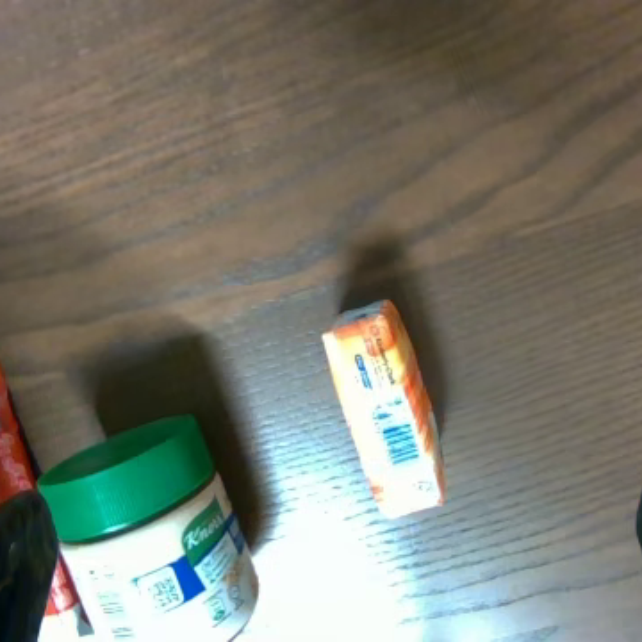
<question>Should a rope on the jar be pulled rightwards to centre it in the frame? Format: JSON</question>
<answer>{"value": "yes"}</answer>
<question>Suppose the left side of the image were blacked out. Would the jar be hidden? Format: JSON</question>
<answer>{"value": "yes"}</answer>
